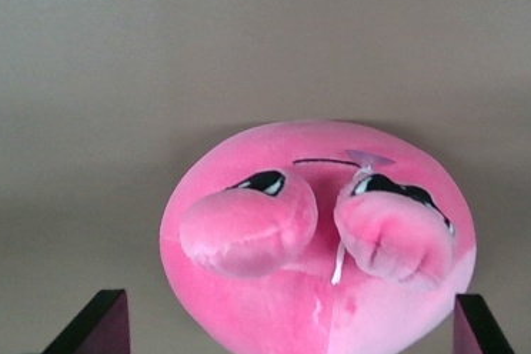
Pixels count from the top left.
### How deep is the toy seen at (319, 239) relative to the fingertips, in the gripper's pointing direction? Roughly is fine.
0.08 metres

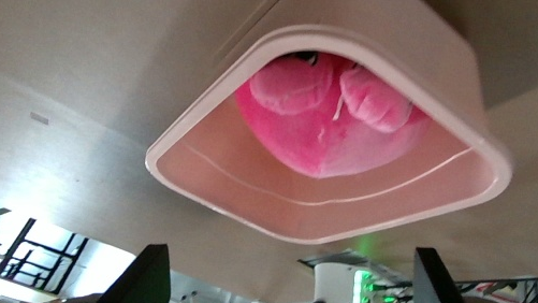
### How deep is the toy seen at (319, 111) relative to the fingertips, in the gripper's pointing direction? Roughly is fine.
0.20 metres

